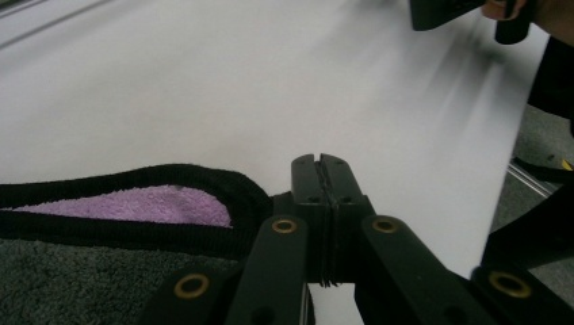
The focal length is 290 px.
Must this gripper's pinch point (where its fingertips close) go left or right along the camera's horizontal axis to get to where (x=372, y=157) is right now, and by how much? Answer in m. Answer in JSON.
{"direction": "right", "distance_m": 0.045}

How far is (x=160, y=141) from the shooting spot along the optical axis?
159 mm

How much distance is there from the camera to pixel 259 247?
0.064 m

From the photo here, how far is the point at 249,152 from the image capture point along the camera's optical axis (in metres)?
0.169

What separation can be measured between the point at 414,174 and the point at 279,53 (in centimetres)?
12.4

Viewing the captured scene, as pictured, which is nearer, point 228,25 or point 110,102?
point 110,102

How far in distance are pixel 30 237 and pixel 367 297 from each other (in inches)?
4.56

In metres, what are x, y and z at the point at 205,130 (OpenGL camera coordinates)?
(-0.047, 0.018, -0.168)

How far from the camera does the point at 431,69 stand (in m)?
0.241

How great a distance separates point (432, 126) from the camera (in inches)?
8.36

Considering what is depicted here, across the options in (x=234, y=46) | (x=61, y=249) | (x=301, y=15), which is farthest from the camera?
(x=301, y=15)

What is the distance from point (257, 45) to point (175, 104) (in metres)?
0.077

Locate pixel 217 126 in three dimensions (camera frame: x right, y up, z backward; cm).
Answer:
(-4.1, 2.1, -17.1)

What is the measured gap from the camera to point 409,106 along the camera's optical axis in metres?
0.216

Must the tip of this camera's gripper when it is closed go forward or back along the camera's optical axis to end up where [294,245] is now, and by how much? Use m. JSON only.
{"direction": "back", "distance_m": 0.049}

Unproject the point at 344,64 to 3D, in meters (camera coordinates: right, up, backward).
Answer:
(0.043, 0.074, -0.221)

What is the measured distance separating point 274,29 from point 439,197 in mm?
166

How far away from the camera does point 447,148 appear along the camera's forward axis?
8.11 inches

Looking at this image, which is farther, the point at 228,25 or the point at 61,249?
the point at 228,25

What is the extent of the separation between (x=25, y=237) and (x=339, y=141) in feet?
0.513

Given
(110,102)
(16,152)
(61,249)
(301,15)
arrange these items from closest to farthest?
(61,249) → (16,152) → (110,102) → (301,15)

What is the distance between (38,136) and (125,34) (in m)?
0.082

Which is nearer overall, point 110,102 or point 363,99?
point 110,102

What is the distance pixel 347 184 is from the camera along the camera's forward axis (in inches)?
3.38

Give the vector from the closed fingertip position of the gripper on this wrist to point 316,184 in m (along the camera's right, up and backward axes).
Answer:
(-0.001, 0.001, 0.027)

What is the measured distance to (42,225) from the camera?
0.105m

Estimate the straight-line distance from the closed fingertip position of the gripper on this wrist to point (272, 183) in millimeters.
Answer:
53
